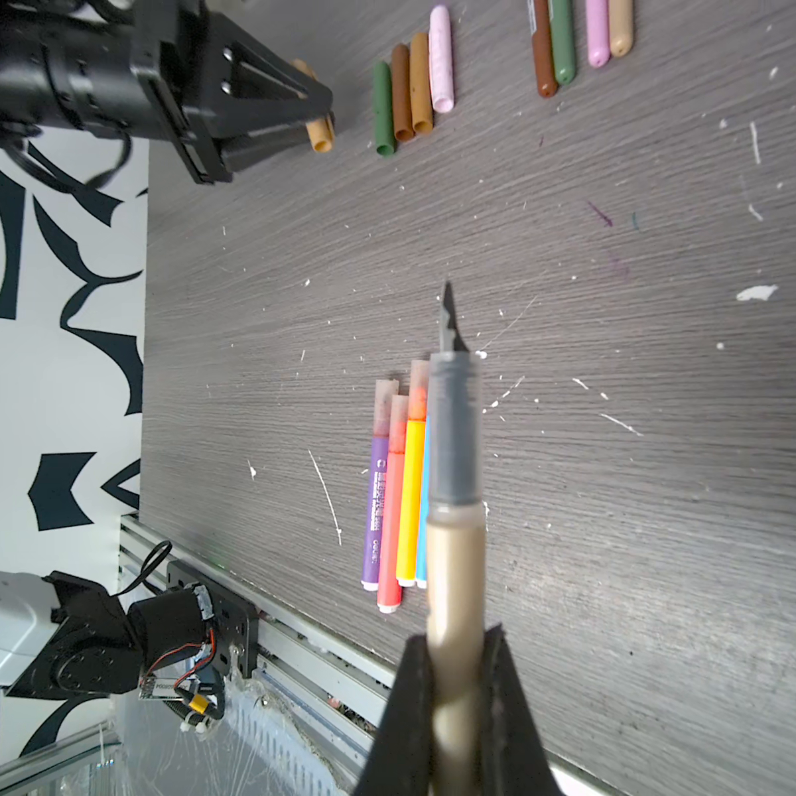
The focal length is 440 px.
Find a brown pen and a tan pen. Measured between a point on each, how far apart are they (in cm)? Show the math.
Brown pen: at (400, 62), depth ≈ 29.6 cm
Tan pen: at (458, 515), depth ≈ 8.5 cm
Gap in the image plane ≈ 23.6 cm
Depth gap = 29.6 - 8.5 = 21.1 cm
Distance = √(gap in the image plane² + depth gap²) = √(23.6² + 21.1²) = 31.7 cm
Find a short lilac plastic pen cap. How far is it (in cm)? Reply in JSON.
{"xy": [440, 40], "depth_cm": 27.4}
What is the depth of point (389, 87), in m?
0.31
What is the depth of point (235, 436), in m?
0.45
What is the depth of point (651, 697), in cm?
19.8
